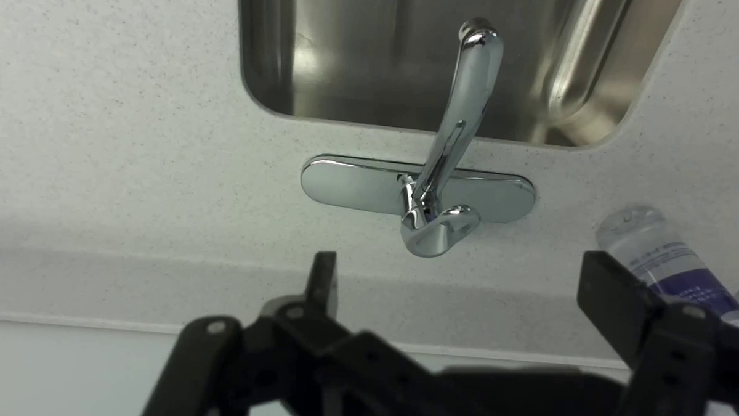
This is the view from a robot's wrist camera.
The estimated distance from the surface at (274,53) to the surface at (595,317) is 0.481 m.
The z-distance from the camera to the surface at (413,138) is 0.462 m.
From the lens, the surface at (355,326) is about 0.510 m away.
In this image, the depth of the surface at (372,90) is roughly 0.575 m.
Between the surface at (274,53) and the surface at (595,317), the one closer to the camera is the surface at (595,317).
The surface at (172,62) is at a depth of 0.413 m.
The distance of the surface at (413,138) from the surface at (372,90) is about 0.144 m.
